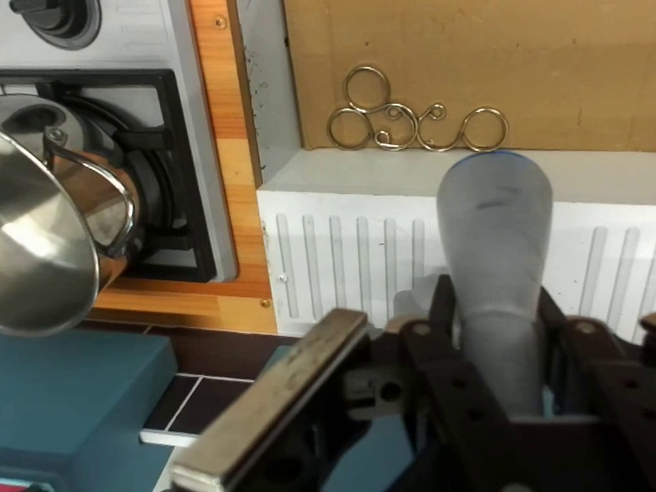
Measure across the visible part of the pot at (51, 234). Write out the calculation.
Real size ≈ 12.5 cm
Opposite edges: (51, 101), (51, 333)
Apparent size = 333 - 101 = 232 px
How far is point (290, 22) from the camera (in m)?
0.365
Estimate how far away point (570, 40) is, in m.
0.352
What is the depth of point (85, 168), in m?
0.245
